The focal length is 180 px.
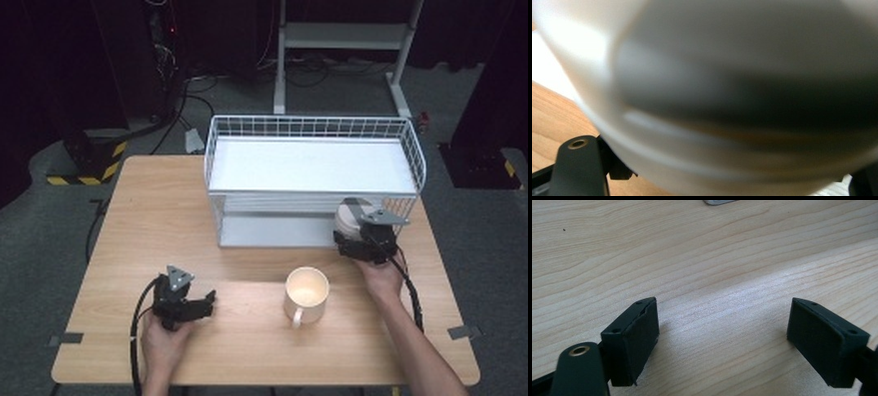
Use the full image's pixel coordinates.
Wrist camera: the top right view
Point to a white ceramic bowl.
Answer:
(744,93)

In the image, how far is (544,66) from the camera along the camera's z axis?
0.201m

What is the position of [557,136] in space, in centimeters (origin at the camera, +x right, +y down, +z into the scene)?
(-13.3, 3.5, 15.8)

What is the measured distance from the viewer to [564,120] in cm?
16.9

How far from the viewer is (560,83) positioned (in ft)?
0.628

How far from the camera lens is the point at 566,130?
162 mm

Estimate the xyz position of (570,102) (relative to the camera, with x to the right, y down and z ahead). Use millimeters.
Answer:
(-138, 5, 182)

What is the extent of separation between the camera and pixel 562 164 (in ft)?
0.193

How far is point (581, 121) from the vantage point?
16.8 cm

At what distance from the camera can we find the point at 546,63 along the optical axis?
20.3cm

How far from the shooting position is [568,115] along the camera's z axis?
172 millimetres

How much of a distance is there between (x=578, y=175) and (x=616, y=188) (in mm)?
88
